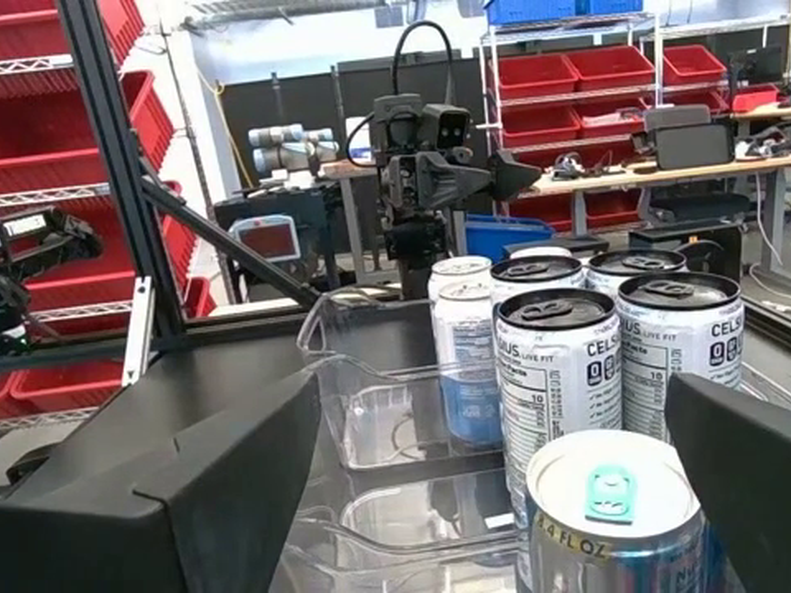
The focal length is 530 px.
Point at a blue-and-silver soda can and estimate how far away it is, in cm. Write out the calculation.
Position in the image: (463, 326)
Edge pixels: (459, 283), (474, 445)
Apparent span = sqrt((474 - 459)**2 + (445 - 283)**2) = 163 px
Actual span ~ 13.1 cm
Depth = focal length * actual span / apparent span = 530 * 13.1 / 163 = 42.6 cm
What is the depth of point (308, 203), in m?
3.109
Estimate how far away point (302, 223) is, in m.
3.155
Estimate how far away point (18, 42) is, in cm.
86.5
